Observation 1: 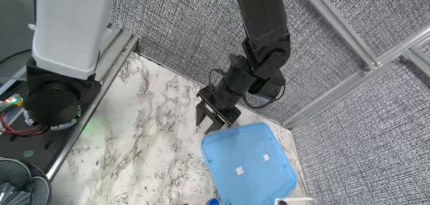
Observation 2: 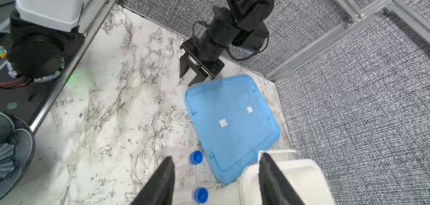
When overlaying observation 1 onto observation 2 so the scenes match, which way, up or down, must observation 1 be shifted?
up

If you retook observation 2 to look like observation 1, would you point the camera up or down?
up

